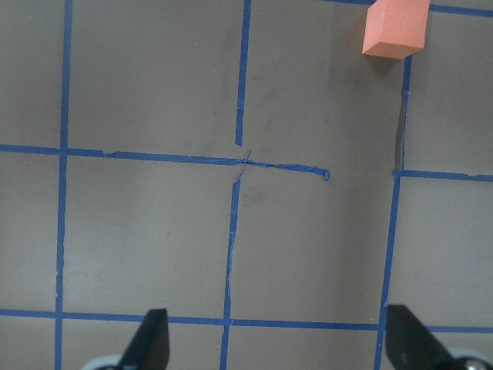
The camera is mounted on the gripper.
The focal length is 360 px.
how much to move the arm left or right and up or down so it lines up with the small orange matte foam cube
(Unit: metres) Digits only. Use signs: + is left and down. [-0.173, -0.234]
Would the gripper still be short of the small orange matte foam cube after advancing 0.17 m in the direction it points? (Y/N) Y
